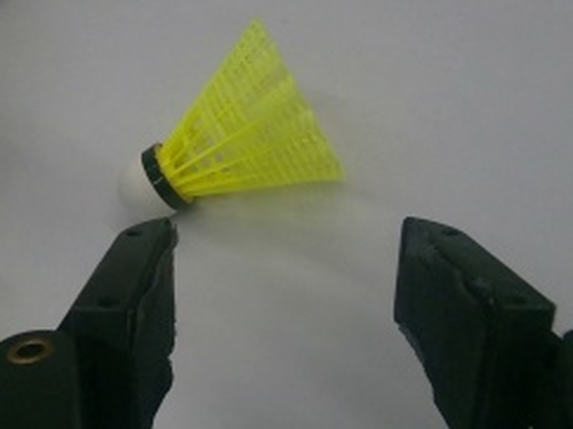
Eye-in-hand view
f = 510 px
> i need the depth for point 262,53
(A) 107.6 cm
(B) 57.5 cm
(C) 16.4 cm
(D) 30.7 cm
(C) 16.4 cm
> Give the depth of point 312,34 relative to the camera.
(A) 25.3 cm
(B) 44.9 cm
(A) 25.3 cm
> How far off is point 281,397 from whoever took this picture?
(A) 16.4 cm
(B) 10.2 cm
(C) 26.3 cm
(A) 16.4 cm
